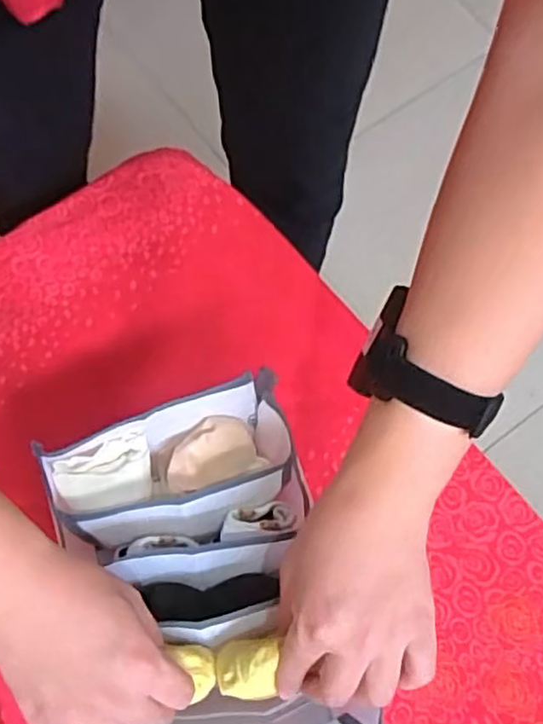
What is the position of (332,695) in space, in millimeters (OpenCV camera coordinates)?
(37, 200, 367)

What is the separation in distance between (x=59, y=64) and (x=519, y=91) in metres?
0.49

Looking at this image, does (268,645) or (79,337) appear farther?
(79,337)

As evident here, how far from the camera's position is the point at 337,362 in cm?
61.8

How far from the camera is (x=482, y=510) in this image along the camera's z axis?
0.56 m

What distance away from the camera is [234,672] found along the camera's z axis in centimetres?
40.8

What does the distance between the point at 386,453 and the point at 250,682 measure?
18.1cm

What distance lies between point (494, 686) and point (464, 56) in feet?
3.54

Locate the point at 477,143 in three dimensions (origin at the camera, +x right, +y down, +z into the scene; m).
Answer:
(0.094, -0.094, 0.337)

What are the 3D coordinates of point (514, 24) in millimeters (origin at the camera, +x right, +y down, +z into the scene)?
(101, -134, 318)

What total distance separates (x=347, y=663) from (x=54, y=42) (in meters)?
0.59

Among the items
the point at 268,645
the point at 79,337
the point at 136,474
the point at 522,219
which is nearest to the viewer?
the point at 522,219

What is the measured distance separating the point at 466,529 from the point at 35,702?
0.38 metres

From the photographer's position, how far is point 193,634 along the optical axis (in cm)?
43.9

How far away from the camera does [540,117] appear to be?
1.019ft

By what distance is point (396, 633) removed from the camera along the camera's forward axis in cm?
36.3

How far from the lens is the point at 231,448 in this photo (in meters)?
0.51

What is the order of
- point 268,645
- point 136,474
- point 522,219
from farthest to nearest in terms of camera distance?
point 136,474
point 268,645
point 522,219

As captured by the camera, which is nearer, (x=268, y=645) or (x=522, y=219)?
(x=522, y=219)

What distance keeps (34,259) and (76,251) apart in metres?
0.04

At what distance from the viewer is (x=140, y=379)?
2.017 ft

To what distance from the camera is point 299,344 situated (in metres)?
0.62

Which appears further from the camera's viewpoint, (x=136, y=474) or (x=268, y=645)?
(x=136, y=474)
